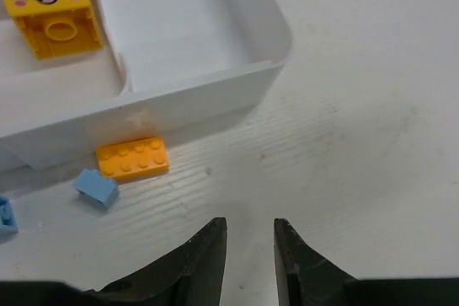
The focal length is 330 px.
1. quick one: does the orange brick at (135, 159) have to move left or right to line up with the gripper?
Right
2. In the picture, does the white tray at (194, 51) sit to the left or to the right of the jaws of the gripper?
Left
3. Should the orange brick at (135, 159) go down or up in the frame in order to reach the white tray at (194, 51)?
Up
4. do the fingertips undershoot the white tray at (194, 51) when the gripper goes 20 cm forward? Answer yes or no.
No
